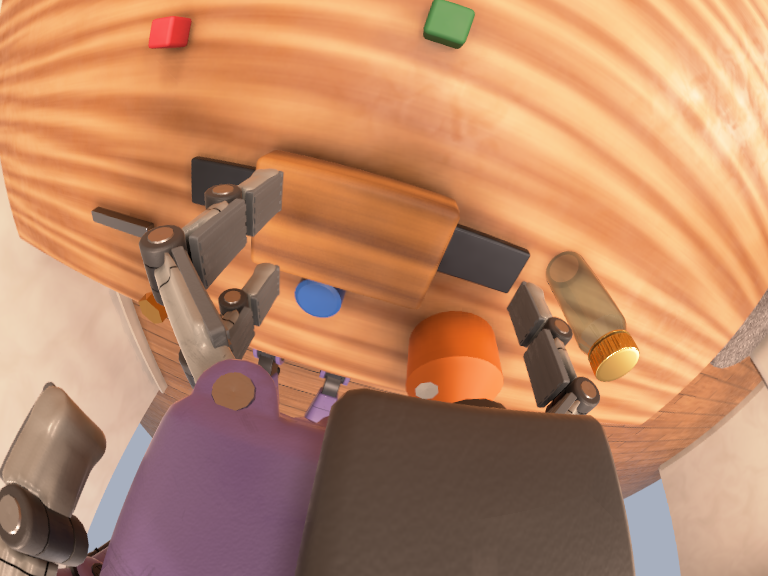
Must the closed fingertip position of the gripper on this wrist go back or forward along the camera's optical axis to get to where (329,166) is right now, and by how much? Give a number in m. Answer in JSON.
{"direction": "forward", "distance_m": 0.060}

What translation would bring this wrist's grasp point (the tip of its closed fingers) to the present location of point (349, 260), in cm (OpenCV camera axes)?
(-3.7, -1.1, 8.9)

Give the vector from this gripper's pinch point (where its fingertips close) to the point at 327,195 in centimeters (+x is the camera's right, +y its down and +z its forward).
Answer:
(-5.0, -5.6, 5.7)

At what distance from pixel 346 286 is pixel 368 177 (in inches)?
3.70

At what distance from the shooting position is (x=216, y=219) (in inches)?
3.33

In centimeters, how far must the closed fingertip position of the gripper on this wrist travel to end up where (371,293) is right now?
10.9

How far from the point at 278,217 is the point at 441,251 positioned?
13.0 centimetres

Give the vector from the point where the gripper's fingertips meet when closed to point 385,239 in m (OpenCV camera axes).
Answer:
(-0.008, -0.025, 0.074)

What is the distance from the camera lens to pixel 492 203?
0.247 m

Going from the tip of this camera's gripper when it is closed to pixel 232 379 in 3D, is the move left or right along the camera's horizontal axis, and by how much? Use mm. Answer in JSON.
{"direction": "left", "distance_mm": 35}

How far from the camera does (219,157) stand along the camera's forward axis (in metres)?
0.244

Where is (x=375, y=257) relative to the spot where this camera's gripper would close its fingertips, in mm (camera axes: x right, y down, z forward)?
(-16, -13, 84)

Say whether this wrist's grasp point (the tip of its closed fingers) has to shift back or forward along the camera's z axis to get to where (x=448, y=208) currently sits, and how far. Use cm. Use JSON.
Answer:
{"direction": "forward", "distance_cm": 5.7}

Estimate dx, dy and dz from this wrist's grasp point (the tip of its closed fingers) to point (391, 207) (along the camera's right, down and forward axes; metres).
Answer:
(-0.004, -0.046, 0.058)

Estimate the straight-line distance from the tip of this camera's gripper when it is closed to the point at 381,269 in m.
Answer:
0.091

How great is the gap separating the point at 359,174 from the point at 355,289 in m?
0.097

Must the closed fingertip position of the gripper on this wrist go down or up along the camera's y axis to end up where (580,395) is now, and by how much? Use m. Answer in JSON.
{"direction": "down", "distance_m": 0.052}

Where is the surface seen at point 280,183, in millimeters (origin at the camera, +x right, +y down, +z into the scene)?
(-47, -48, 127)

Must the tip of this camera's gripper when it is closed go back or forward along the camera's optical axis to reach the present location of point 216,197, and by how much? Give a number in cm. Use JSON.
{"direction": "back", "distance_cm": 5.9}

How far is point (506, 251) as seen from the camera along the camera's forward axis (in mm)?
260
